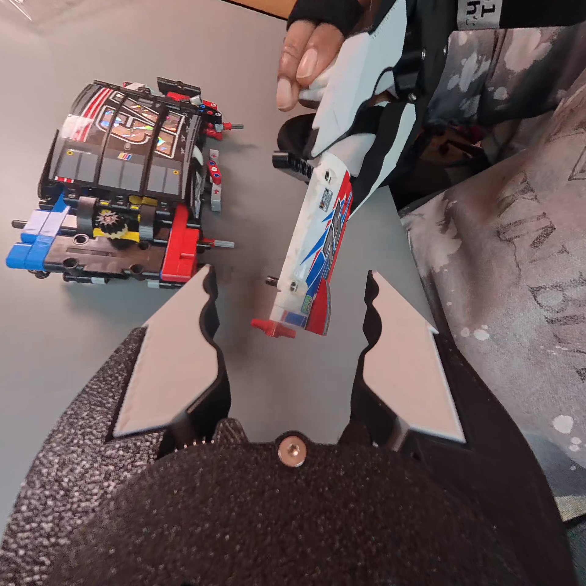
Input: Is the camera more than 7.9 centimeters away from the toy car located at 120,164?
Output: Yep
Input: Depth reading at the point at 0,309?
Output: 15.6 centimeters
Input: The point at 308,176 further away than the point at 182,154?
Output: Nope
